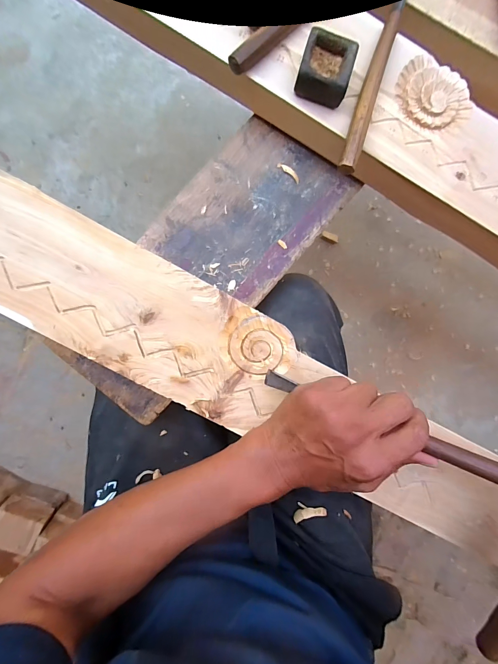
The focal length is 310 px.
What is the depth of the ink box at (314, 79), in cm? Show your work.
Endpoints: (338, 34), (316, 104)
Real span ~ 6.9 cm
Span in the image = sqrt((338 - 316)**2 + (104 - 34)**2) = 73 px
Depth = focal length * real span / span in the image = 310 * 6.9 / 73 = 29.3 cm
